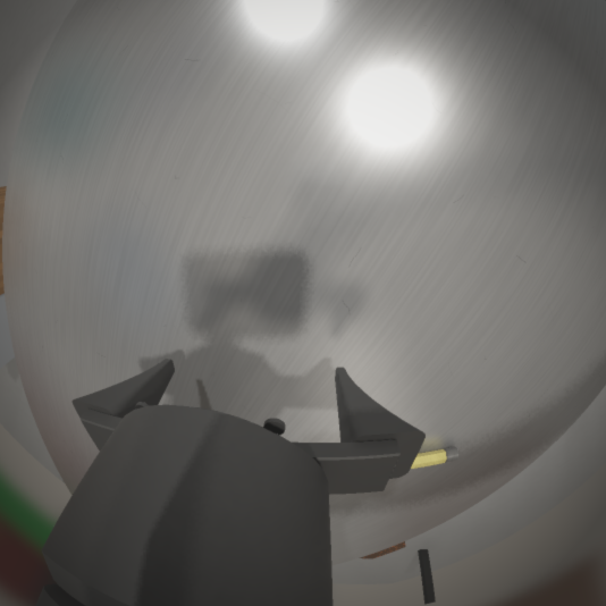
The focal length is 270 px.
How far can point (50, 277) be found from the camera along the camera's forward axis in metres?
0.124

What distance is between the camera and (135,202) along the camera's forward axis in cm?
10.4

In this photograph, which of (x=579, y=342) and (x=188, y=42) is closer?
(x=188, y=42)

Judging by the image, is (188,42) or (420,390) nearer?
(188,42)

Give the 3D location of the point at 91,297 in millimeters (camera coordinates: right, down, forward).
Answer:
(-127, -3, 127)

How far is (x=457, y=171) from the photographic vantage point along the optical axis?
3.57 inches

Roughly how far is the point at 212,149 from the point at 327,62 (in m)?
0.060

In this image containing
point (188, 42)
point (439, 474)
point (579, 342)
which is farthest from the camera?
point (439, 474)

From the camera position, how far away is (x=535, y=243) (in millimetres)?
97

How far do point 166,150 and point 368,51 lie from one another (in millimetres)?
96

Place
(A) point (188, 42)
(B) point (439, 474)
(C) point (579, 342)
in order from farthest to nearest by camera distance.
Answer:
(B) point (439, 474) > (C) point (579, 342) > (A) point (188, 42)

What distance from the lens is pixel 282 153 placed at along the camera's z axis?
9.4 centimetres

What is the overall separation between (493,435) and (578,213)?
0.162 m

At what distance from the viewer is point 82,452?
8.60 inches

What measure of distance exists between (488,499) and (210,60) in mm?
2527

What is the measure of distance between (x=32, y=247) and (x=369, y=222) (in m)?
0.215

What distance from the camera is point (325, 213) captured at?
103mm

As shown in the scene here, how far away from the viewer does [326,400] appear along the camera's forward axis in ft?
0.460

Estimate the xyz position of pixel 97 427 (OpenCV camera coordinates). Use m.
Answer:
(-0.065, 0.039, 0.061)

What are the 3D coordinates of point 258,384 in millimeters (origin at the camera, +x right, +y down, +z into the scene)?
(-24, 44, 139)

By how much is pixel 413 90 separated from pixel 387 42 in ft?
0.083

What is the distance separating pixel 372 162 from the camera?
0.306 feet

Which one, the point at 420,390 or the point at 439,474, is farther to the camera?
the point at 439,474
